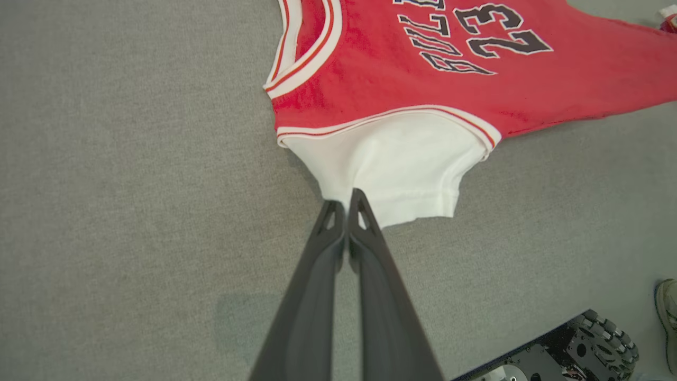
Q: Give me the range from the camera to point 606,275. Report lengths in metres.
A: 0.293
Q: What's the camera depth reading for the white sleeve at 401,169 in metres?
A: 0.151
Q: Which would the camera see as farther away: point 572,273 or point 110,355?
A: point 572,273
